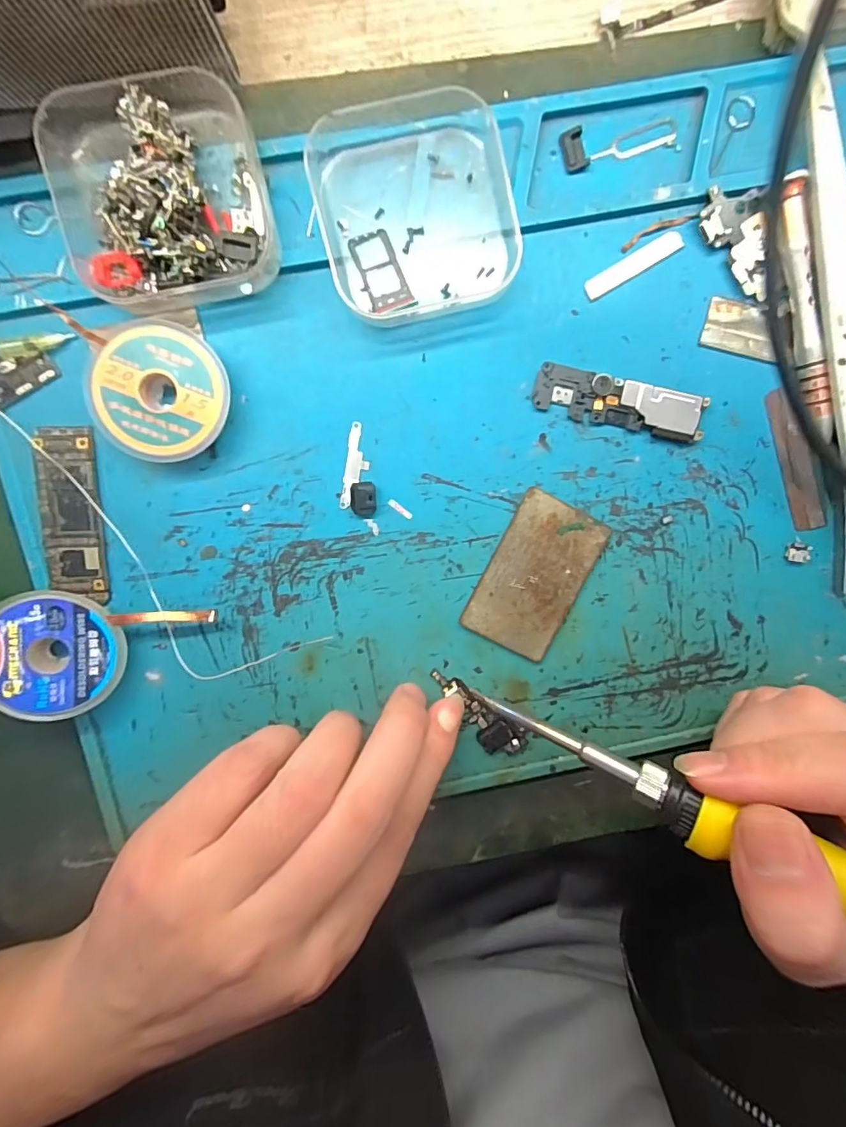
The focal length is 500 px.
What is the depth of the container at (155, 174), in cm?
16.0
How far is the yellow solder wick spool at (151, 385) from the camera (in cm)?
17.2
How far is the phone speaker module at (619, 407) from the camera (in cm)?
18.7
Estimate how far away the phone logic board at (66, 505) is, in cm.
17.9
